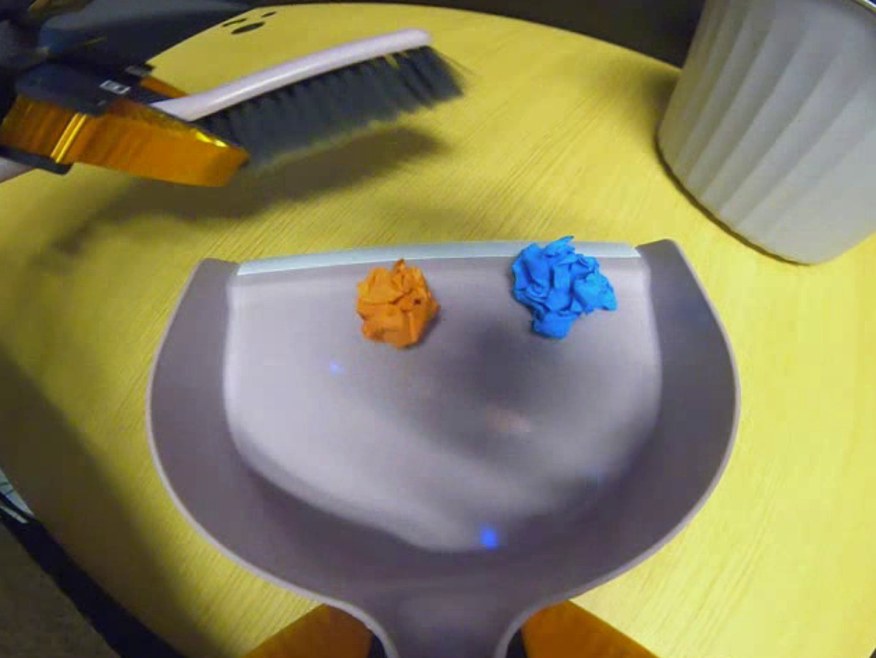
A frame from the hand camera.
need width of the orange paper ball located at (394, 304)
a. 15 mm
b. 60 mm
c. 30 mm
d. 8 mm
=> c
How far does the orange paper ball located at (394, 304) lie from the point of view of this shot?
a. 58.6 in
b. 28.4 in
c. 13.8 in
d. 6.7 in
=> d
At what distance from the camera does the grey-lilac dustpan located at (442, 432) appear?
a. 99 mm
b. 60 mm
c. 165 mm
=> c
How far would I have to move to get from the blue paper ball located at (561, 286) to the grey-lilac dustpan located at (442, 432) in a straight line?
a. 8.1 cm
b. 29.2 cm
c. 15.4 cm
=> a
